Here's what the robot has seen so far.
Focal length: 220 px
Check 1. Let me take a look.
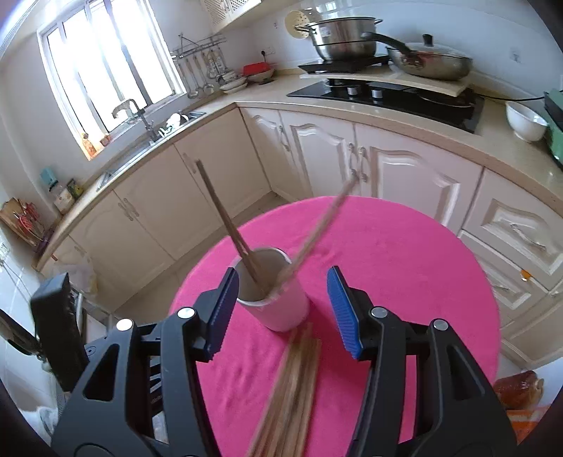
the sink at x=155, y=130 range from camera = 51.1 inches
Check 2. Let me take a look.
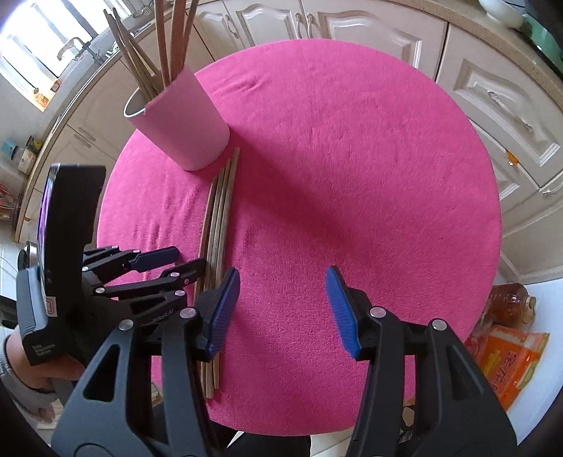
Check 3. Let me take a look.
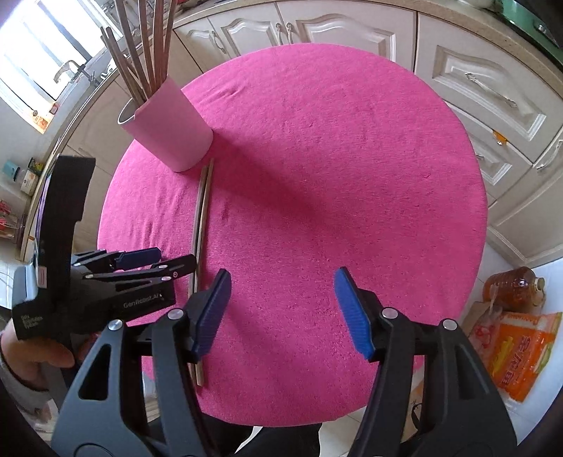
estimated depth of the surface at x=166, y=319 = 2.7 inches
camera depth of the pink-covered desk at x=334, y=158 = 7.9 inches
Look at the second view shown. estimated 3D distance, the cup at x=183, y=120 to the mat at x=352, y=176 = 6.6 inches
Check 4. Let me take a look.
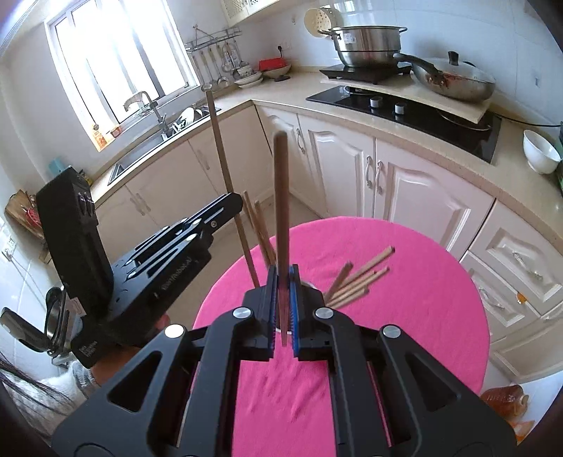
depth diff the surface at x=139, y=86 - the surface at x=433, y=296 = 33.6 inches
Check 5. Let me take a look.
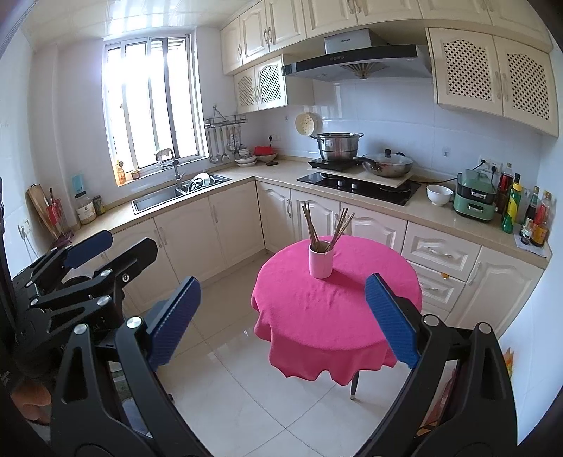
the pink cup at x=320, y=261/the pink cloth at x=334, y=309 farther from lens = the pink cup
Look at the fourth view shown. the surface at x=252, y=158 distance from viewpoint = 51.8 inches
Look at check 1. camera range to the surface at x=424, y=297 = 9.9 inches
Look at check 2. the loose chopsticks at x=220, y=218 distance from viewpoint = 8.1 inches
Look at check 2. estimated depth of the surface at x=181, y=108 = 6.5 inches
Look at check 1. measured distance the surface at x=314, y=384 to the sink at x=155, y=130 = 66.5 inches
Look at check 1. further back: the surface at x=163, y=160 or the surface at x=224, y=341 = the surface at x=163, y=160
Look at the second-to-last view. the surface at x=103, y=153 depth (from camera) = 45.3 inches
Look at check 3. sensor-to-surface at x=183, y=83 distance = 41.0 inches
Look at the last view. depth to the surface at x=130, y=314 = 48.2 inches
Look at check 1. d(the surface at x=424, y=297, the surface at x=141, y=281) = 61.8 inches
